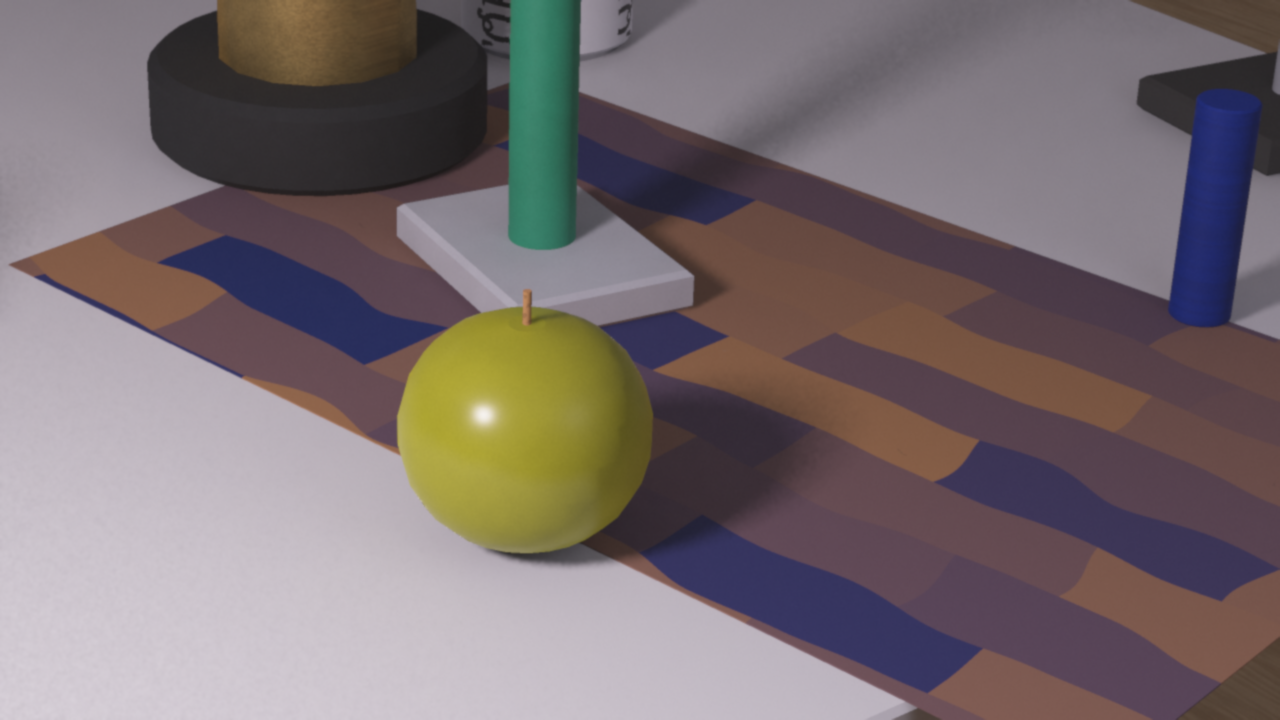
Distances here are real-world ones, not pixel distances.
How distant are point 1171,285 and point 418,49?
1.012 feet

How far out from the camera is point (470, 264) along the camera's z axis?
90.4cm

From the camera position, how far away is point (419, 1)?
3.893 feet

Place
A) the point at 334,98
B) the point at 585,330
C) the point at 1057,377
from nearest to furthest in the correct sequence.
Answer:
1. the point at 585,330
2. the point at 1057,377
3. the point at 334,98

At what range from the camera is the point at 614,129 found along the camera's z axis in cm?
105.6

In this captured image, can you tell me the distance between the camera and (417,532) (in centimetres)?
77.3

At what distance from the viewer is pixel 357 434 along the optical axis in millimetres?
825

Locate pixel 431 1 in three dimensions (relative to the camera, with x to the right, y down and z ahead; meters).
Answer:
(-0.094, -0.161, 1.187)

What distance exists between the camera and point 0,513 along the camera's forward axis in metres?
0.775

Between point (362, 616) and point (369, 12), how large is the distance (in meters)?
0.326

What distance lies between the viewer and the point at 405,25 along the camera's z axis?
1007mm

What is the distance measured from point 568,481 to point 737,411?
0.129 meters

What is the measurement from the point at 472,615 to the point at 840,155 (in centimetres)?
36.4

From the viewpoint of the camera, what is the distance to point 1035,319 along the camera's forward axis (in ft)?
2.996

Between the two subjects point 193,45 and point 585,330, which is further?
point 193,45

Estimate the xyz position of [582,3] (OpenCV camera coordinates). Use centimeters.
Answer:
(-2.4, -14.9, 110.9)

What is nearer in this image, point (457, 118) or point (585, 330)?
point (585, 330)

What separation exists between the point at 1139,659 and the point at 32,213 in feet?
1.489

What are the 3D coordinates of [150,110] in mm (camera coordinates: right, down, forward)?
(-188, -96, 1018)

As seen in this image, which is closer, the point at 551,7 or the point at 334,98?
the point at 551,7

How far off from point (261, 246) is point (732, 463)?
0.222 metres

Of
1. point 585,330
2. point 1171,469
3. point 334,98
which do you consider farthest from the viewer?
point 334,98

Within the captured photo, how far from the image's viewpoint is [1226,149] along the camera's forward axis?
881 mm
